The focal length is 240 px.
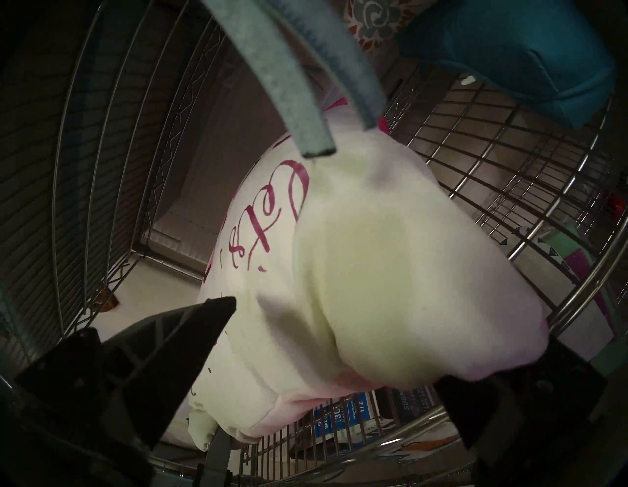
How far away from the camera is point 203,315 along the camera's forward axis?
9.0 centimetres

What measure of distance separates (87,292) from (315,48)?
1.767ft

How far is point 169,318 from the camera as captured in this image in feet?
0.260

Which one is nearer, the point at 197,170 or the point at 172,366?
the point at 172,366

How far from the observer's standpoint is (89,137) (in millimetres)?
218

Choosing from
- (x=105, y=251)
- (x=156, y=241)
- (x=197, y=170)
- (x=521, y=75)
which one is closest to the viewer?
(x=521, y=75)

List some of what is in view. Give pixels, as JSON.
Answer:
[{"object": "shelf grid", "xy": [509, 153]}]

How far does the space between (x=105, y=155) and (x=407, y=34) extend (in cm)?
43.7

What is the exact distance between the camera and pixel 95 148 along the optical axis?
0.241 m

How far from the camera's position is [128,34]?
18.2 centimetres

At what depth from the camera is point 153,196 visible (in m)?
0.497

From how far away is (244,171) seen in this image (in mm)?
630

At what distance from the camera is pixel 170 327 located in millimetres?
77

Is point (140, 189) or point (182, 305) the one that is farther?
point (182, 305)

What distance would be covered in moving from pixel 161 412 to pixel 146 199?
53.3 centimetres

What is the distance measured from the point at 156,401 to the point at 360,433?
287mm

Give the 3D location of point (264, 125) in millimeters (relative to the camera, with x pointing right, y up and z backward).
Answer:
(-114, 276, -574)

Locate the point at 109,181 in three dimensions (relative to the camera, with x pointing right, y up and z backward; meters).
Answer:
(-0.295, 0.081, -0.309)
